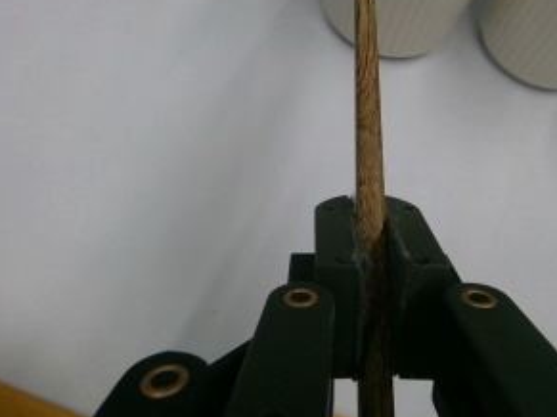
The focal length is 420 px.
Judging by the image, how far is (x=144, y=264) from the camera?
203 mm

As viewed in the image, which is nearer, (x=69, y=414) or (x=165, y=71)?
(x=69, y=414)

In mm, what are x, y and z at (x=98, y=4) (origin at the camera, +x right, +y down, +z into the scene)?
(-105, -120, 255)

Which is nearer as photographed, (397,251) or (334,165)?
(397,251)

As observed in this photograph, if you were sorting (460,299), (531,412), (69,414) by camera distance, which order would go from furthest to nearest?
(69,414), (460,299), (531,412)

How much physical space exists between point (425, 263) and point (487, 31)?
0.230m

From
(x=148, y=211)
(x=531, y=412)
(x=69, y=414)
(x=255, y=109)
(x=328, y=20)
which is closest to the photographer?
(x=531, y=412)

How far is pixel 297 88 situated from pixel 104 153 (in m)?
0.108

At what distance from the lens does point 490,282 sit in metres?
0.202

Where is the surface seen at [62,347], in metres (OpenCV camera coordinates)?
(-0.092, 0.060, 0.190)

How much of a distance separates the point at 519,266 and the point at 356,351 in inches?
6.61

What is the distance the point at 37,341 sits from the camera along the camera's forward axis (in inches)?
7.53

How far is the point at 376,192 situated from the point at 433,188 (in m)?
0.142

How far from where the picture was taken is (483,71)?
0.246 metres

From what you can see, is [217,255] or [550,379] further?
[217,255]

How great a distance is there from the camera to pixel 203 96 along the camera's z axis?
235 millimetres

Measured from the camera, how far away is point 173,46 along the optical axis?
24.6 cm

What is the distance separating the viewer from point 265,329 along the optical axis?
64mm

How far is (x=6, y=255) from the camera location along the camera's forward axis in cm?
20.4

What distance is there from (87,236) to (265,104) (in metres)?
0.112

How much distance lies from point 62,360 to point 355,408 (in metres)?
0.127

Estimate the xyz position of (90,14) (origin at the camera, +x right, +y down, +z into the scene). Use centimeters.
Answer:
(-10.8, -11.3, 25.2)

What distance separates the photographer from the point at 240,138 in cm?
22.7
